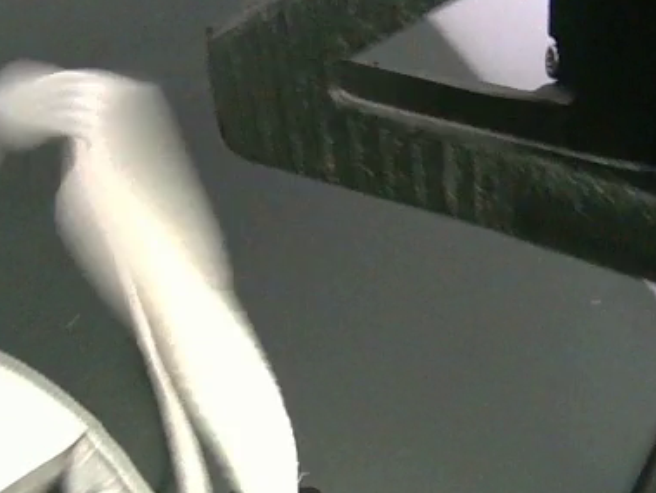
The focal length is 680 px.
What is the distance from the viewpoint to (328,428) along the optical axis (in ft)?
1.071

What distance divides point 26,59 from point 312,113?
12.39 inches

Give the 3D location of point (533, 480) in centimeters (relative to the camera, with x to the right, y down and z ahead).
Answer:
(12.0, 13.7, 40.1)

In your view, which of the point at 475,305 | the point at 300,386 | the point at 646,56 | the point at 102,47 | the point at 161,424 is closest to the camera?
the point at 646,56

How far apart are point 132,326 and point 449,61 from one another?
0.482 m

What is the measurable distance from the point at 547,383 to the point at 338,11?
17.09 inches

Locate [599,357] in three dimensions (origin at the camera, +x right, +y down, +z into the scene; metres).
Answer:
(0.205, 0.085, 0.528)

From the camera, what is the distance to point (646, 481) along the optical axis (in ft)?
1.549

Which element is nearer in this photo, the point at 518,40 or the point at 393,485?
the point at 393,485

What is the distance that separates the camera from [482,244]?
1.690ft

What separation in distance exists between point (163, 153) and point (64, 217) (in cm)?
7.9

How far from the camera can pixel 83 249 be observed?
11.71 inches

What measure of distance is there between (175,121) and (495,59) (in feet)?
1.389

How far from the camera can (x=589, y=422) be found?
18.44 inches

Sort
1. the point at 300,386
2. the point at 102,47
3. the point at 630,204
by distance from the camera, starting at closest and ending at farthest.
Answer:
1. the point at 630,204
2. the point at 300,386
3. the point at 102,47

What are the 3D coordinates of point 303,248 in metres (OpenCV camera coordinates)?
(-0.014, 0.001, 0.390)

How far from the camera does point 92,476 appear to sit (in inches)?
7.88

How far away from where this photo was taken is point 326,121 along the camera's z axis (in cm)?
7.8

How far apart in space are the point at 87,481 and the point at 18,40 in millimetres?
248

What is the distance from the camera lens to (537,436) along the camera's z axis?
0.425m

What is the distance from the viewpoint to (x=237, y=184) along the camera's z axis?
1.268ft

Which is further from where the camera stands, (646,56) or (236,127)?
(646,56)

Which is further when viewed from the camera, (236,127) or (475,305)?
(475,305)
